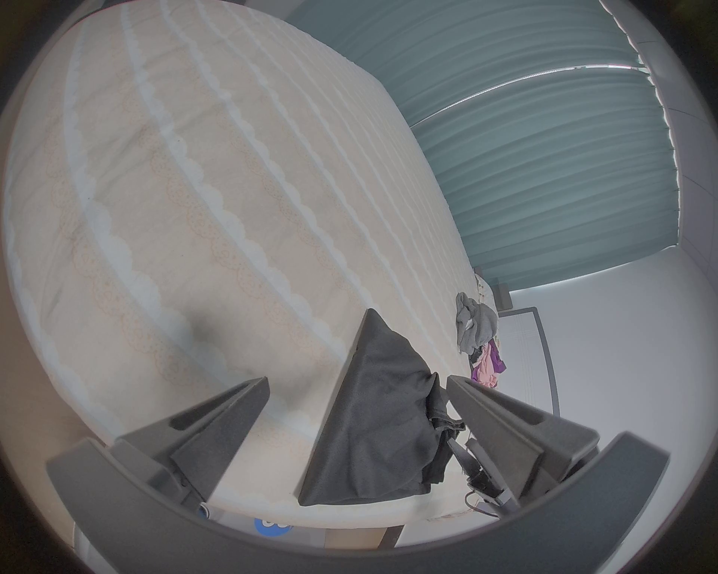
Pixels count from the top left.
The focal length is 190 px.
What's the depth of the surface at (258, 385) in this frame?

approximately 8.0cm

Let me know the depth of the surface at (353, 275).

approximately 22.7cm

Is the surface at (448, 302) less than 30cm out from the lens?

no

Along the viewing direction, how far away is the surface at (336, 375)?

approximately 17.6cm

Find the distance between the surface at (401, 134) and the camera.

approximately 68.2cm

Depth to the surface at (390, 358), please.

approximately 21.7cm

